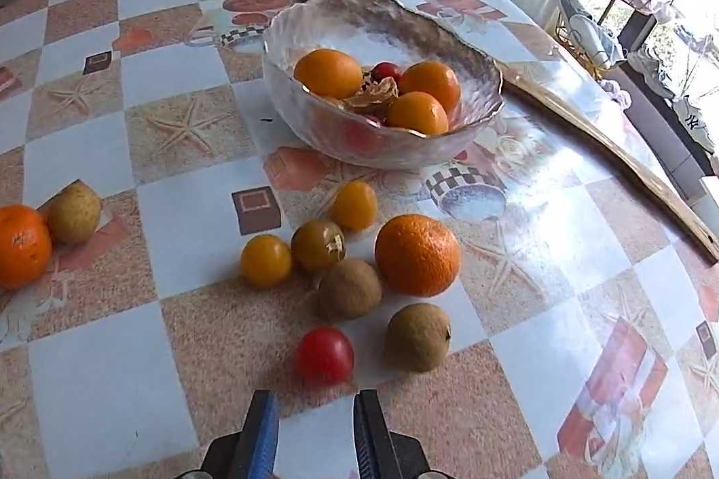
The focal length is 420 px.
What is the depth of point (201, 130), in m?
0.210
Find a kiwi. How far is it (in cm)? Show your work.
Location: (419, 332)
Edges: (417, 303), (417, 372)
Size in pixels = 372 − 303 = 69 px
Physical size ≈ 2.6 cm
Depth = focal length × physical size ÷ size in pixels = 420 × 2.6 ÷ 69 = 15.8 cm
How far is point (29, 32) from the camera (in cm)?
24.1
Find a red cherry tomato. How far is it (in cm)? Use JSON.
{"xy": [385, 71], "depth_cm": 21.6}
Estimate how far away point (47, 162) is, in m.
0.192
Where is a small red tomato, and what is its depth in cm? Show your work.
Location: (324, 353)
Edges: (296, 356), (354, 356)
Size in pixels = 354 − 296 = 58 px
Physical size ≈ 2.1 cm
Depth = focal length × physical size ÷ size in pixels = 420 × 2.1 ÷ 58 = 15.2 cm
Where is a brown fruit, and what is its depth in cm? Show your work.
Location: (351, 288)
Edges: (318, 299), (378, 278)
Size in pixels = √((378 − 318)² + (299 − 278)²) = 64 px
Physical size ≈ 2.5 cm
Depth = focal length × physical size ÷ size in pixels = 420 × 2.5 ÷ 64 = 16.4 cm
